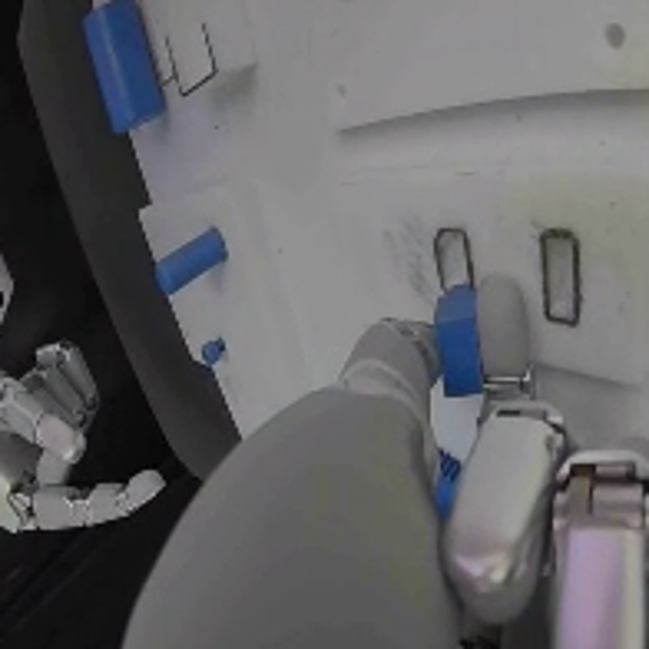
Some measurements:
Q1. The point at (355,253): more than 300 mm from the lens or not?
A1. nope

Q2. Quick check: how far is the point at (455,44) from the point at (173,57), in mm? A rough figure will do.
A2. about 145 mm

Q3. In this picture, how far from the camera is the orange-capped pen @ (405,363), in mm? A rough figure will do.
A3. I can't spot any orange-capped pen.

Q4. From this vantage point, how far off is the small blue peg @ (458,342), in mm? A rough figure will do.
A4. about 120 mm

